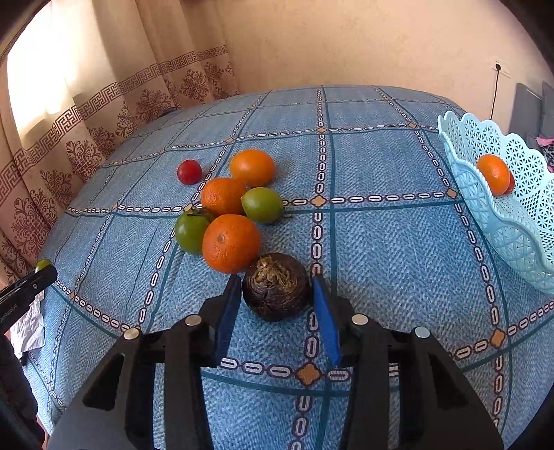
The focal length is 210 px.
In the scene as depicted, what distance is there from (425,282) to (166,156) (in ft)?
1.130

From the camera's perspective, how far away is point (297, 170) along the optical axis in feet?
0.668

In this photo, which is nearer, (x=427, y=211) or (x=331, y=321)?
(x=331, y=321)

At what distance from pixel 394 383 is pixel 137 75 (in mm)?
831

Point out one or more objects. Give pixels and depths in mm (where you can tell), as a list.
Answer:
- orange (493,174)
- dark brown wrinkled fruit (276,286): 109 mm
- light blue lattice basket (492,194)
- green tomato (189,230): 141 mm
- red tomato (189,171): 217 mm
- lime-green fruit (262,205): 153 mm

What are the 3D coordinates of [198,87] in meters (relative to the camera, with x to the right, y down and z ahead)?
(-0.291, -0.538, 0.651)

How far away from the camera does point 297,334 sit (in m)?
0.110

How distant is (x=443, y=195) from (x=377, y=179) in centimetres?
6.5

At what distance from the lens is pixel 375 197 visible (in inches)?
6.33

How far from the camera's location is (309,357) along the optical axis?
10.0 cm

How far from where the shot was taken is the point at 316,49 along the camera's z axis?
2.417ft

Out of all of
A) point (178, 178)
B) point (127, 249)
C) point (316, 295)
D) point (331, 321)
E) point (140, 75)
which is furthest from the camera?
point (140, 75)

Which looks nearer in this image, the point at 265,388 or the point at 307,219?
the point at 265,388

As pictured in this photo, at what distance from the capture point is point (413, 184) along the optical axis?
16.0cm

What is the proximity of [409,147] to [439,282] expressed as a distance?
16.2cm

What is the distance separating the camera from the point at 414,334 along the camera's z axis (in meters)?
0.061

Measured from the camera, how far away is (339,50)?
710mm

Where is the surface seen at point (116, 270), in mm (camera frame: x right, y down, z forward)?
(-156, 43, 166)
